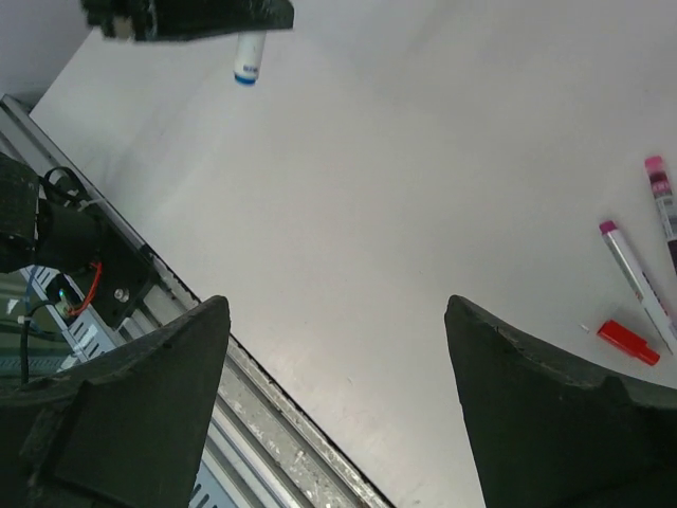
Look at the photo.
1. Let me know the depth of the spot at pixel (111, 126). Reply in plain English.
The spot at pixel (111, 126) has a depth from the camera of 48 cm.
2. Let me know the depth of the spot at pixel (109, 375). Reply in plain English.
The spot at pixel (109, 375) has a depth from the camera of 8 cm.
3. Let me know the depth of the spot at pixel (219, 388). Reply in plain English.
The spot at pixel (219, 388) has a depth from the camera of 35 cm.
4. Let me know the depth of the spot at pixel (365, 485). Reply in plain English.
The spot at pixel (365, 485) has a depth from the camera of 30 cm.
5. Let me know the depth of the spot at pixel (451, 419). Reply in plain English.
The spot at pixel (451, 419) has a depth from the camera of 29 cm.
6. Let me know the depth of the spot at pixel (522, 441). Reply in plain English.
The spot at pixel (522, 441) has a depth from the camera of 9 cm.
